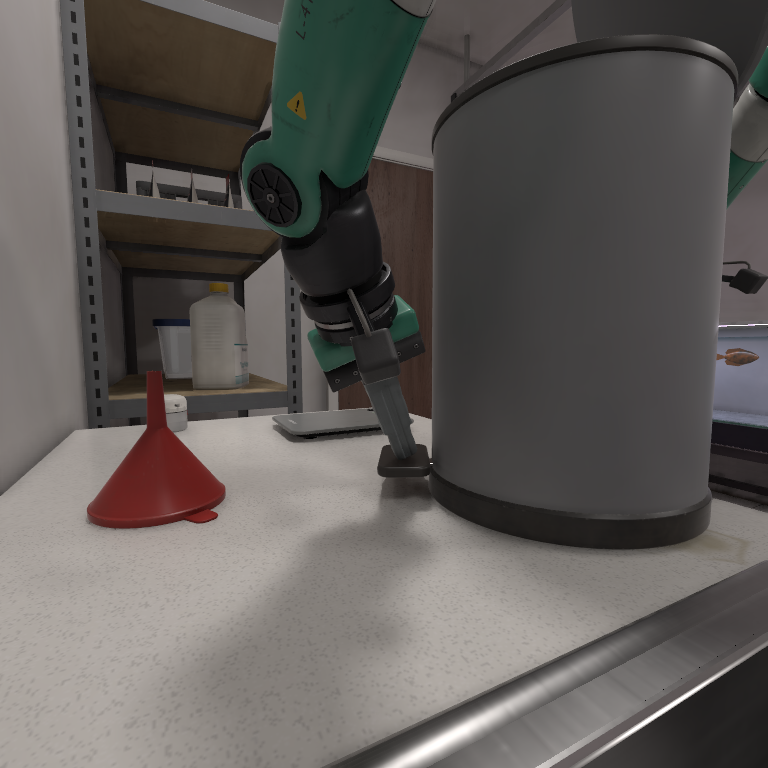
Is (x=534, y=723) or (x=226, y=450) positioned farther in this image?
(x=226, y=450)

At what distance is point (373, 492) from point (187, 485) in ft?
0.57

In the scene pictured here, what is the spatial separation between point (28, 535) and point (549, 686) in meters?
0.38

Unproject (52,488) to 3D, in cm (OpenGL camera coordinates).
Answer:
(-34.7, -10.9, -44.4)

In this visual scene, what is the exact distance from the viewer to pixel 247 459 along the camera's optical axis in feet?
1.82

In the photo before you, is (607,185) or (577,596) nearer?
(577,596)

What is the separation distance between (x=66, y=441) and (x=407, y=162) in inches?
81.38

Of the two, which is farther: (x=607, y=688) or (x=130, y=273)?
(x=130, y=273)

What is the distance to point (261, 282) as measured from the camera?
2.03 m

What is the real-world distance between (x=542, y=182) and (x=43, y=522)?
0.48m

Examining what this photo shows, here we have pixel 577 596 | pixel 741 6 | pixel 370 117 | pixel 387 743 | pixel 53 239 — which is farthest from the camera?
pixel 53 239

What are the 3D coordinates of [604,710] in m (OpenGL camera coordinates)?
(0.088, -0.130, -0.169)

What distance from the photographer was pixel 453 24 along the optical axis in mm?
2179

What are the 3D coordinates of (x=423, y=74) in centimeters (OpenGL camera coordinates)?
(21.7, 170.2, -233.1)

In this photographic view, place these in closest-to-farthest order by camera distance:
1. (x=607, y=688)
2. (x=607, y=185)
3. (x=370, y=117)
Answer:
(x=607, y=688)
(x=370, y=117)
(x=607, y=185)

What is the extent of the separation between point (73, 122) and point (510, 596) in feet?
3.57

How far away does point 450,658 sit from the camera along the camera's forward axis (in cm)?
20.1

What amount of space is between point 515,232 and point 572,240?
4.0 cm

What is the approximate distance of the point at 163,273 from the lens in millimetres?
1693

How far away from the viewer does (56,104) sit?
742mm

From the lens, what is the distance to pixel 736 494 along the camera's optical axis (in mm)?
2941

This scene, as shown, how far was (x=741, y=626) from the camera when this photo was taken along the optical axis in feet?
0.72

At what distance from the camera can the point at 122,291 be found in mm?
1636
